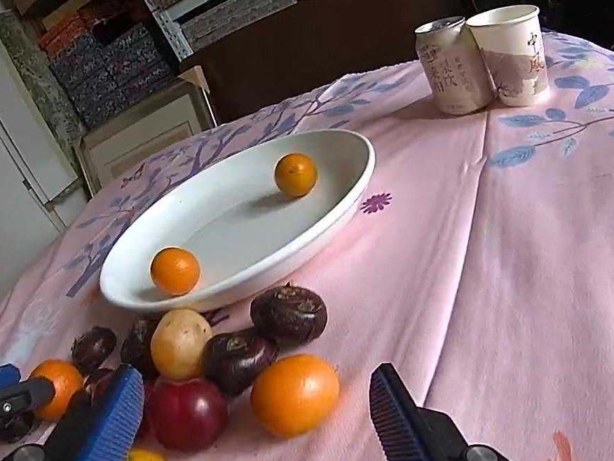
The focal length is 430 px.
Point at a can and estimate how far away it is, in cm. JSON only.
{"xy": [448, 50], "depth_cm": 33.5}
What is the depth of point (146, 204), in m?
0.599
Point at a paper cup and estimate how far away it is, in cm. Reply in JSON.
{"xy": [509, 38], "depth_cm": 28.3}
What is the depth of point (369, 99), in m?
0.514
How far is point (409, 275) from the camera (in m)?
0.240
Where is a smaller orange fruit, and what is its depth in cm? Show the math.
Pixel: (175, 269)
Edge pixels: (151, 271), (199, 271)
Size in the image = 199 - 151 = 48 px
True size ≈ 3.6 cm
Depth = focal length × true size / size in the image = 430 × 3.6 / 48 = 32.2 cm
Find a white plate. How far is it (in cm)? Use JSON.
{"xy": [249, 234], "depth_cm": 36.8}
